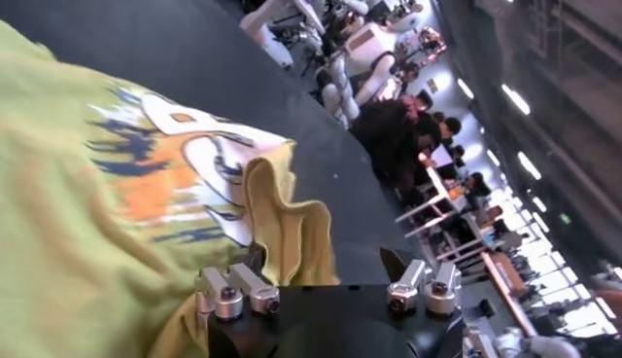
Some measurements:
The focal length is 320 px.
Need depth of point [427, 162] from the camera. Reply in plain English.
It's 350.7 centimeters away.

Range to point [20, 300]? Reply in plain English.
The camera is 13.1 centimeters from point [20, 300].

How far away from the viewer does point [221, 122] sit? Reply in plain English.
Roughly 32.9 centimeters.

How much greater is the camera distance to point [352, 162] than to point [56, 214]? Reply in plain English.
Around 53.6 centimeters deeper.

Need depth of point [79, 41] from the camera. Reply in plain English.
The camera is 23.2 centimeters from point [79, 41].

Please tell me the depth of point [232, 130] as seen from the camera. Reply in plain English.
32.4 centimeters, roughly.

